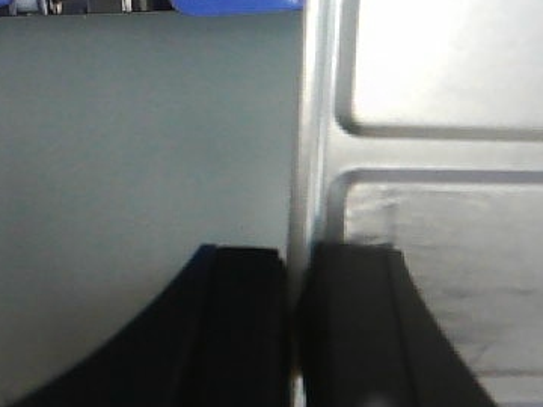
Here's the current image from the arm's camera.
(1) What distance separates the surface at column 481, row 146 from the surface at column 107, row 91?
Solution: 83.9 cm
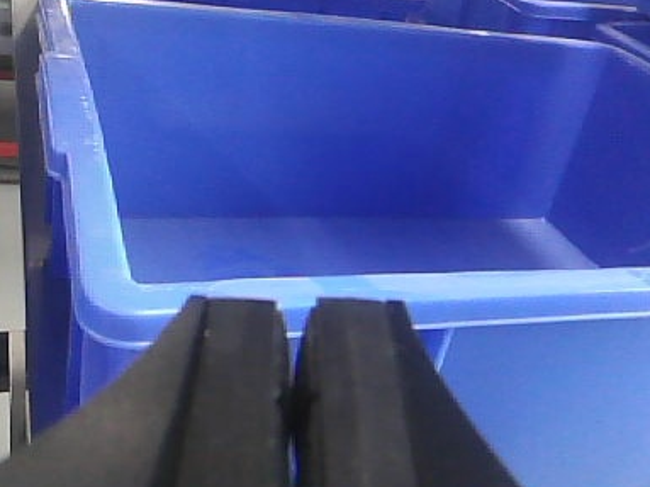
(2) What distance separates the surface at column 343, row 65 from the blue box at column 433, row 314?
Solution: 34.9 cm
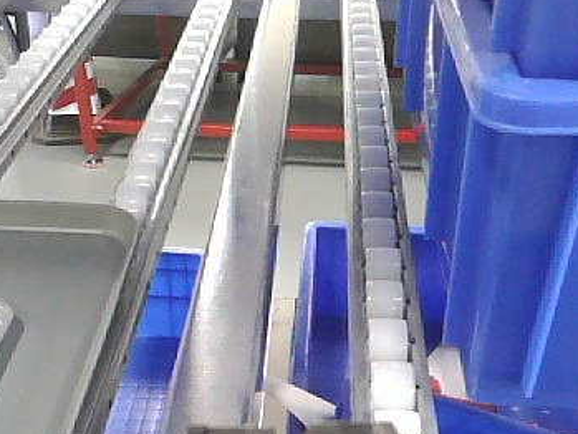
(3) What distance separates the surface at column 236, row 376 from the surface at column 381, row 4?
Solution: 85.5 cm
